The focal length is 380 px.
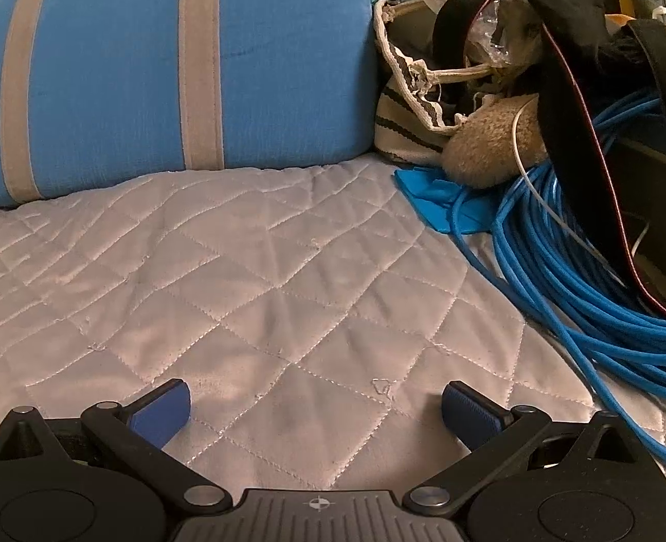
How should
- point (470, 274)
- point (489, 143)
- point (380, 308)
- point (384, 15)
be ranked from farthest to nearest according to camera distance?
point (384, 15) → point (489, 143) → point (470, 274) → point (380, 308)

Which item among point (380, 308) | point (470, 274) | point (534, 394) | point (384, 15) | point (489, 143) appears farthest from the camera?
point (384, 15)

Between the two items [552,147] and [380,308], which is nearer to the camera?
[380,308]

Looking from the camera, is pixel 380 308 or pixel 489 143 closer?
pixel 380 308

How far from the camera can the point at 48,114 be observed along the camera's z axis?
0.296m

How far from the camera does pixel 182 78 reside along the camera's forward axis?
32.5 cm

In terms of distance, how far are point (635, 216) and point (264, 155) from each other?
1.160 feet

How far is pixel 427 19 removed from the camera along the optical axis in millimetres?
356

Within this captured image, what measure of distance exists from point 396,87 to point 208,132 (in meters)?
0.199

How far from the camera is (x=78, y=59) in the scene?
288mm

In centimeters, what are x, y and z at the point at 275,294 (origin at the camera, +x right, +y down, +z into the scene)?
(-3.0, 1.2, 20.1)

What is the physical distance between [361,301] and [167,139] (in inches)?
10.70

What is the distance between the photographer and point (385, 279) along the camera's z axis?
0.725 feet

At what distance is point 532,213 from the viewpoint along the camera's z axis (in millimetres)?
259

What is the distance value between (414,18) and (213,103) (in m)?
0.243

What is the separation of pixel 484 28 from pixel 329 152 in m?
0.212

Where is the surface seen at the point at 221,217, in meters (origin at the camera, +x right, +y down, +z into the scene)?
(-0.077, -0.038, 0.261)

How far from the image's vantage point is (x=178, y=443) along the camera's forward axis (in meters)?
0.120

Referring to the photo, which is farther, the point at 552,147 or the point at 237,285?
the point at 552,147

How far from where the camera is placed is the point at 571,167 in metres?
0.227

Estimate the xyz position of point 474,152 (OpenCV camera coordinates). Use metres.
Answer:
(0.119, -0.100, 0.299)

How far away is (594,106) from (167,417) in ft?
1.188

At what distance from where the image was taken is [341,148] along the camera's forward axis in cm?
39.7
